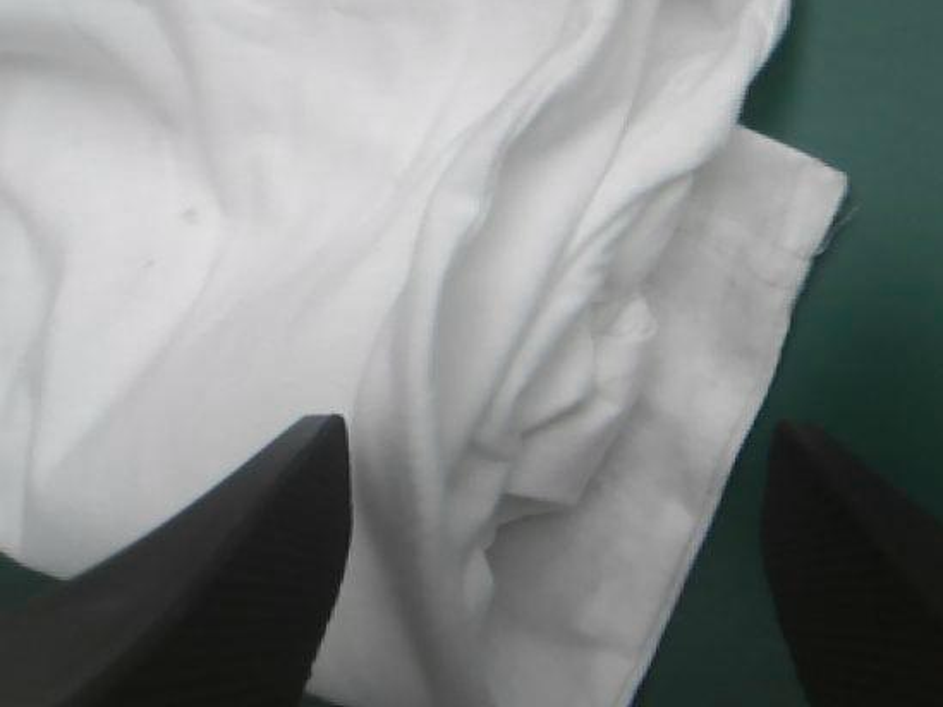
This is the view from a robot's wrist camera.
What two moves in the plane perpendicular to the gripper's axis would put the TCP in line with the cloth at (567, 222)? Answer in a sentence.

Go 0.2 cm to the right and 2.5 cm up.

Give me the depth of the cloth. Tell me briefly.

Looks like 15.2 cm.

